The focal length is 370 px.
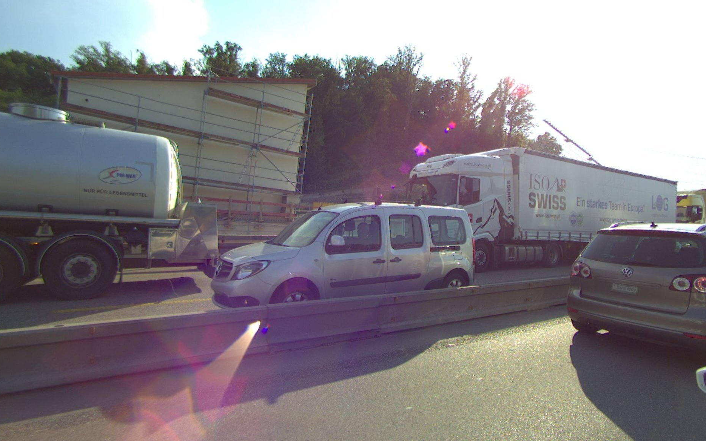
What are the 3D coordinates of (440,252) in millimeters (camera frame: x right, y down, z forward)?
(1538, 539, 6498)

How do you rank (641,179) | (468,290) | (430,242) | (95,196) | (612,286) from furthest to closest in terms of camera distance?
1. (641,179)
2. (95,196)
3. (430,242)
4. (468,290)
5. (612,286)

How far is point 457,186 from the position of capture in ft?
38.2

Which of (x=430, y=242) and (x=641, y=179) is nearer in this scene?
(x=430, y=242)

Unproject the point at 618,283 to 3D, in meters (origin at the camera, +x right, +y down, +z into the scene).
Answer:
(3.08, 0.71, 4.29)

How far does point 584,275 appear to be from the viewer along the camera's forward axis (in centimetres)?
464

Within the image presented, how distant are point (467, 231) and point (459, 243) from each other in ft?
1.84

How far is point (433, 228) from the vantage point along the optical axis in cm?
650

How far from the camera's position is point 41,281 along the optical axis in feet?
25.7

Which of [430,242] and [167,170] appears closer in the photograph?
[430,242]

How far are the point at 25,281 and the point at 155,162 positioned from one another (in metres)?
3.63

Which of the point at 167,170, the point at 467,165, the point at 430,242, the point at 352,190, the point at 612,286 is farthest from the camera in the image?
the point at 352,190

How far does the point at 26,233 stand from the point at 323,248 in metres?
6.58

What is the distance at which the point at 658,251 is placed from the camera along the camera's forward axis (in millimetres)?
4073

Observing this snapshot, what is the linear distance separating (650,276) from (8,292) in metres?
9.46

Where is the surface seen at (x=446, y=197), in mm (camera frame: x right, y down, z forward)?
(2816, -665, 11158)

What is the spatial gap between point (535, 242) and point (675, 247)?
9.90 metres

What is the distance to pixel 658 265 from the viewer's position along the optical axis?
13.3 feet

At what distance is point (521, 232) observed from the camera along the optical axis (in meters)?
12.8

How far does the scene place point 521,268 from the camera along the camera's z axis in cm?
1222

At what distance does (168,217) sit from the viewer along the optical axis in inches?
291

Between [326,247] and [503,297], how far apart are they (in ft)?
10.8

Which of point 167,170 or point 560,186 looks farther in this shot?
point 560,186
